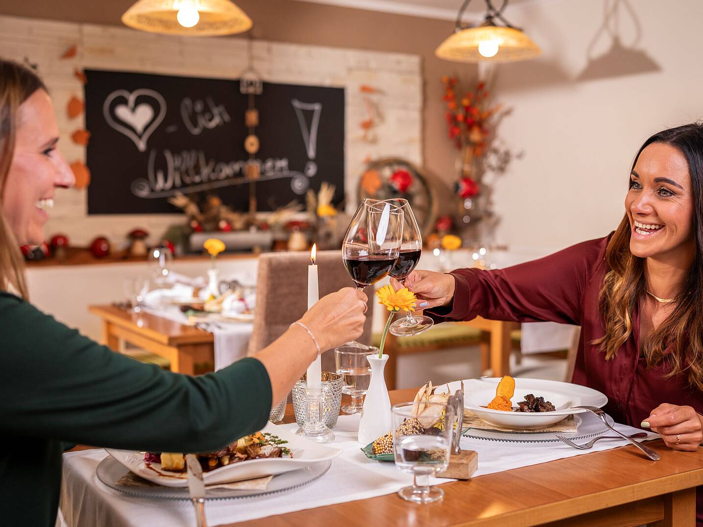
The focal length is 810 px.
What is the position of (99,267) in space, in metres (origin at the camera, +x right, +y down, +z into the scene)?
(-1.43, 0.02, 4.56)

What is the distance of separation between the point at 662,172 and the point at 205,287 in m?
2.59

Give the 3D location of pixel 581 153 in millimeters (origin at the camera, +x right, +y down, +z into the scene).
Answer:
(1545, -741, 5431)

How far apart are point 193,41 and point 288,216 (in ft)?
4.25

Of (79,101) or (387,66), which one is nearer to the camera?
(79,101)

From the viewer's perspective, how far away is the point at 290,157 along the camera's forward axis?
552 cm

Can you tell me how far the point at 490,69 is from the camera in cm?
615

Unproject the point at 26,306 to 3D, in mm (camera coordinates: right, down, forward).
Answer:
(-381, 51, 941)

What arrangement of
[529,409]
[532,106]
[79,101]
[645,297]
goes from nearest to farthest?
[529,409] → [645,297] → [79,101] → [532,106]

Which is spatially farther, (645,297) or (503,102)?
(503,102)

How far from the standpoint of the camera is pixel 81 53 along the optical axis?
472 cm

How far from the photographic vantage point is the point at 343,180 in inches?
226

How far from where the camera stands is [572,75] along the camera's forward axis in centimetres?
549

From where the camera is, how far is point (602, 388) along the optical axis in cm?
172

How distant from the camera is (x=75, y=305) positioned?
4.36 meters

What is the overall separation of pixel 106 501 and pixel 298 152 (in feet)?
15.0

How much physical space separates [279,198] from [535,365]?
2.15m

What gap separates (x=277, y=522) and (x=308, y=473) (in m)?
0.16

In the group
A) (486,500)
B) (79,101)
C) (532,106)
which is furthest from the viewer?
(532,106)

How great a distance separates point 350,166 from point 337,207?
0.31 metres

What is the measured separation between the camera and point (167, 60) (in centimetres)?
501

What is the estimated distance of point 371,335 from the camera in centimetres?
360

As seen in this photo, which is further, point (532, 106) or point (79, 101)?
point (532, 106)
